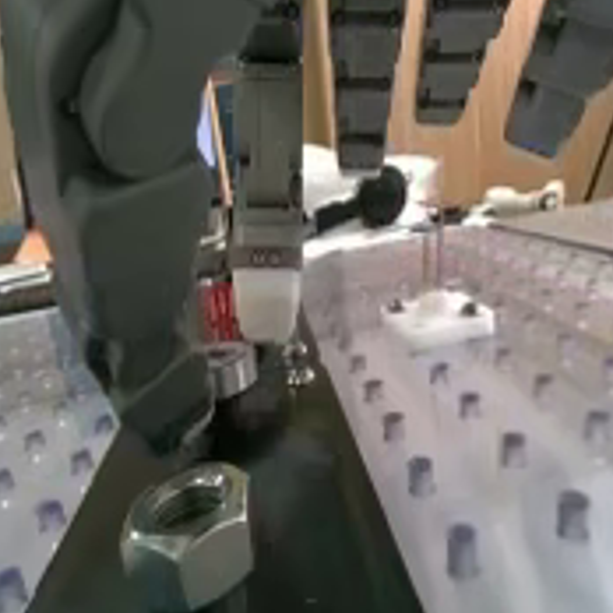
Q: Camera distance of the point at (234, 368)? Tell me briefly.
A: About 133 mm from the camera.
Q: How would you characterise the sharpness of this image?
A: The image is rather soft and low in resolution.
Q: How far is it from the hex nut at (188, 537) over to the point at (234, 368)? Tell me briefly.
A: roughly 66 mm
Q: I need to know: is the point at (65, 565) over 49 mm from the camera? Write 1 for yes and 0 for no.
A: 1
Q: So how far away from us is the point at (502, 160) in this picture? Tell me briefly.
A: The camera is 2630 mm from the point at (502, 160).
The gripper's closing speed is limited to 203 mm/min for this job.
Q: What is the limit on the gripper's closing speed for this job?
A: 203 mm/min
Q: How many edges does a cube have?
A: Twelve edges
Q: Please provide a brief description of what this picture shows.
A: Dark robotic fingers are positioned above a black surface holding a metal hex nut, with pale panels bearing rows of holes or pegs on either side.
